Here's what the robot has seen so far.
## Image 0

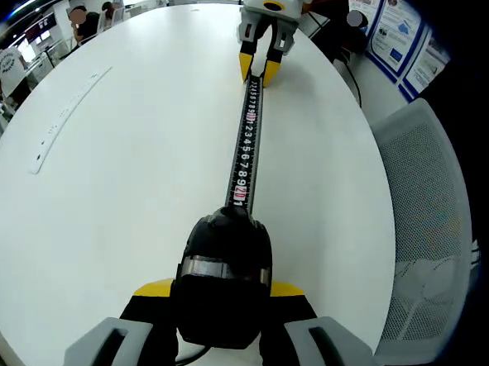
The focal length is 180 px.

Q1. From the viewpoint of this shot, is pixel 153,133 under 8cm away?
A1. nope

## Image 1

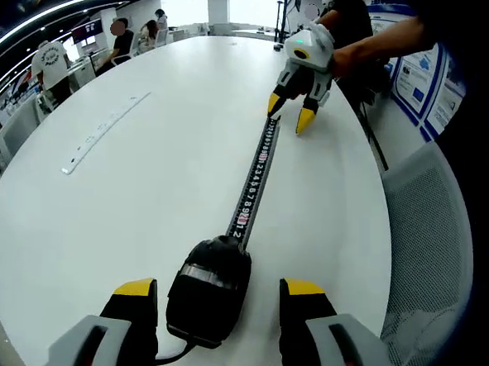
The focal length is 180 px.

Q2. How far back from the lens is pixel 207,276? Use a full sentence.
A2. Along the camera's viewing axis, pixel 207,276 is 9.5cm out.

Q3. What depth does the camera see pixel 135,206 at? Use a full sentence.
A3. From where the picture was taken, pixel 135,206 is about 19.7cm away.

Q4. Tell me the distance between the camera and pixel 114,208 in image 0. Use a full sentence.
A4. From where the picture was taken, pixel 114,208 in image 0 is about 14.7cm away.

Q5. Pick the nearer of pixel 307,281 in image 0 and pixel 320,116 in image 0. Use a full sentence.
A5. When pixel 307,281 in image 0 and pixel 320,116 in image 0 are compared by distance to the camera, the closer is pixel 307,281 in image 0.

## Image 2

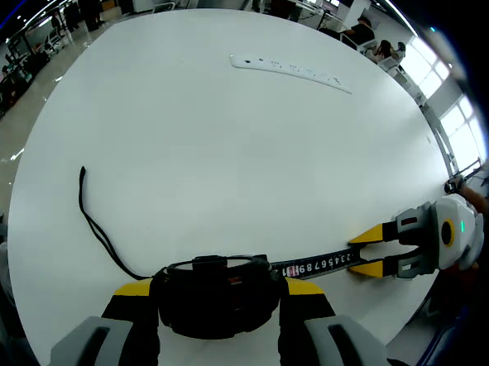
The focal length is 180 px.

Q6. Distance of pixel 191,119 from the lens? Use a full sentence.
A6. From the lens, pixel 191,119 is about 21.5cm away.

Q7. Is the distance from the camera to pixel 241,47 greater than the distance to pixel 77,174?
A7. yep

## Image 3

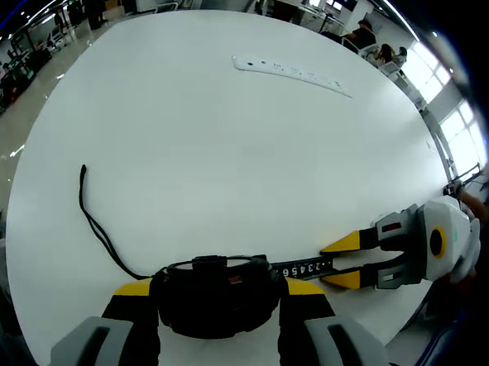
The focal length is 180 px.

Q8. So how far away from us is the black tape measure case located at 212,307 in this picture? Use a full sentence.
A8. The image puts the black tape measure case located at 212,307 at a depth of 7.3cm.

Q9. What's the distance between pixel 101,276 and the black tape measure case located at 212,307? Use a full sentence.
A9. The distance of pixel 101,276 from the black tape measure case located at 212,307 is about 15.9cm.

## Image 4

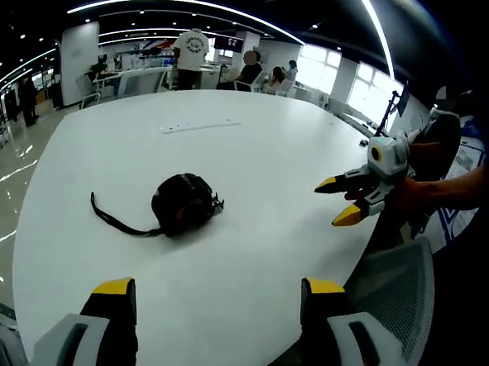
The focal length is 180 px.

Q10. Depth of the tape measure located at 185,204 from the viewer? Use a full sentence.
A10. The image puts the tape measure located at 185,204 at a depth of 21.8cm.

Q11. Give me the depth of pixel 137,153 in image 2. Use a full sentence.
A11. Relative to the camera, pixel 137,153 in image 2 sits at a depth of 18.7cm.

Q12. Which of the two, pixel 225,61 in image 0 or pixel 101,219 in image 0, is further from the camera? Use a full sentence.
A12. Of pixel 225,61 in image 0 and pixel 101,219 in image 0, the one with the larger depth is pixel 225,61 in image 0.

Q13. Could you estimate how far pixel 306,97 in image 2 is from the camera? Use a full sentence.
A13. Judging by eye, pixel 306,97 in image 2 is 27.6cm from the camera.

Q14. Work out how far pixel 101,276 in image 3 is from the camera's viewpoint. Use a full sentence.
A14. The depth at pixel 101,276 in image 3 is 12.6cm.

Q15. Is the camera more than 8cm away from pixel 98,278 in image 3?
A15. yep

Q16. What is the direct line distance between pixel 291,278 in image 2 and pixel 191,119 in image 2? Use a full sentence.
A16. Going straight from pixel 291,278 in image 2 to pixel 191,119 in image 2 covers 21.3cm.

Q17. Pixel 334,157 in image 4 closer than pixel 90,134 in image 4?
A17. nope

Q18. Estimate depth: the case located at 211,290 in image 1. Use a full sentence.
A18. In camera coordinates, the case located at 211,290 in image 1 has a depth of 8.9cm.

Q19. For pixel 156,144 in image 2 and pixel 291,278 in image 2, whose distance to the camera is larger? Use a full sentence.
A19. Of pixel 156,144 in image 2 and pixel 291,278 in image 2, the one sitting further away is pixel 156,144 in image 2.

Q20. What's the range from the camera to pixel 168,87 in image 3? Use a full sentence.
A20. The camera is separated from pixel 168,87 in image 3 by 23.2cm.

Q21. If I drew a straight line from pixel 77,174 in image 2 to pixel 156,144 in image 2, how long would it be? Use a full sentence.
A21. The distance separating pixel 77,174 in image 2 and pixel 156,144 in image 2 is roughly 13.1cm.

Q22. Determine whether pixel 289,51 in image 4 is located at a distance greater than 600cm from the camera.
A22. nope

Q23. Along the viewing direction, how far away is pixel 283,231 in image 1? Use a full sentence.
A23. Along the camera's viewing axis, pixel 283,231 in image 1 is 19.9cm out.

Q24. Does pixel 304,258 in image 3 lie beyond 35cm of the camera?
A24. nope

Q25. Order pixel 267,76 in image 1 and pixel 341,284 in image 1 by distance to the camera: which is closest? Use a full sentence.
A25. Out of pixel 267,76 in image 1 and pixel 341,284 in image 1, closest to the camera is pixel 341,284 in image 1.

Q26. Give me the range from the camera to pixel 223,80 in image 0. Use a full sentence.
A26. The range from the camera to pixel 223,80 in image 0 is 25.0cm.

